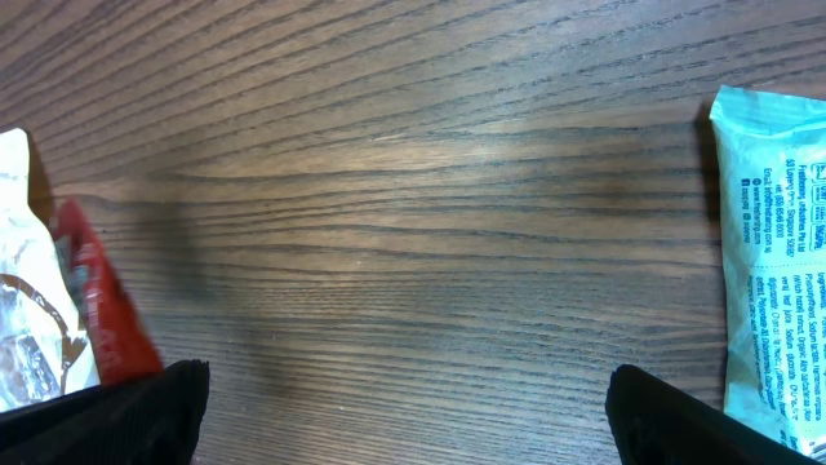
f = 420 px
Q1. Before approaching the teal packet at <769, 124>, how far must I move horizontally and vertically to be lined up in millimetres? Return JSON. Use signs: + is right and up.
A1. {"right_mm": 88, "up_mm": 53}

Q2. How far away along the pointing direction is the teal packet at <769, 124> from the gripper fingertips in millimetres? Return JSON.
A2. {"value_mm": 32}

